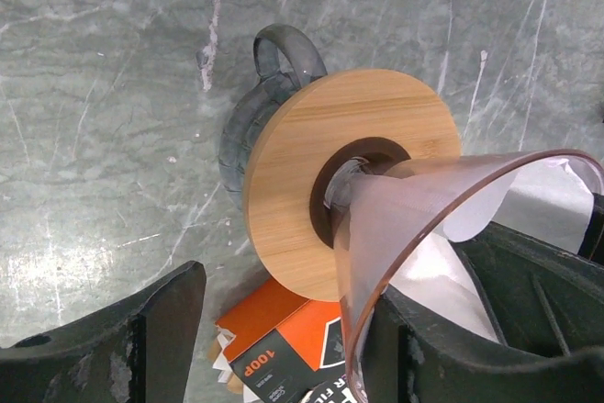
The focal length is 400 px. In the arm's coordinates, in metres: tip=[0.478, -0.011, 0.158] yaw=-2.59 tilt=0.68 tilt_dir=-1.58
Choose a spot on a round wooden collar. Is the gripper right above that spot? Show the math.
Round wooden collar: at (365, 103)
Where the gripper would land: (248, 237)
Gap right in the picture ~ 0.056 m
Gap up in the picture ~ 0.058 m
Picture right, in the arm's axes = (cos(yaw), sin(yaw)) = (cos(-2.59), sin(-2.59)) = (-0.852, -0.524)
Picture up, in the arm's axes = (-sin(yaw), cos(yaw)) = (0.524, -0.852)
Move = gap right * picture right + gap up * picture up = 0.056 * (-0.852, -0.524) + 0.058 * (0.524, -0.852) = (-0.017, -0.079) m
New position = tip + move = (0.478, -0.011) + (-0.017, -0.079) = (0.461, -0.090) m
Distance to move = sqrt((-0.017)**2 + (-0.079)**2) = 0.081 m
Lined up (within 0.02 m)? 0.081 >= 0.02, so no
